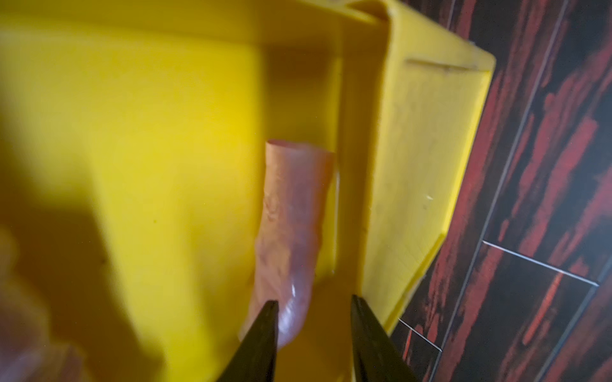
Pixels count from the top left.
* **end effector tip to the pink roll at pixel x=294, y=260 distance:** 2.4 centimeters.
